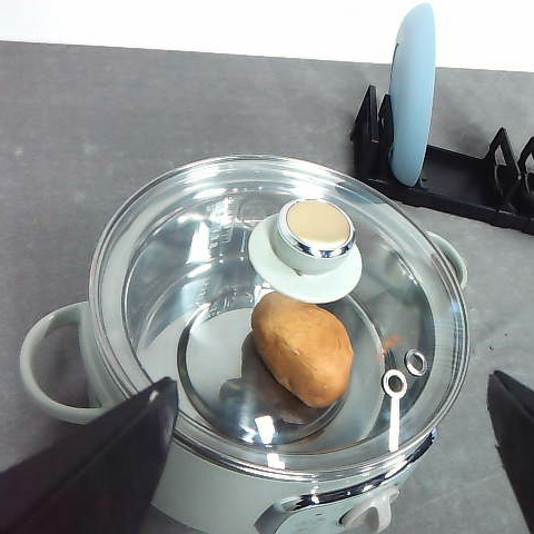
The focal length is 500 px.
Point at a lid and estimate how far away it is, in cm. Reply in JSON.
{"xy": [176, 286], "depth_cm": 37.9}
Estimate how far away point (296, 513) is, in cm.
26.8
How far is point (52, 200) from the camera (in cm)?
49.0
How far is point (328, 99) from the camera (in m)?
0.752
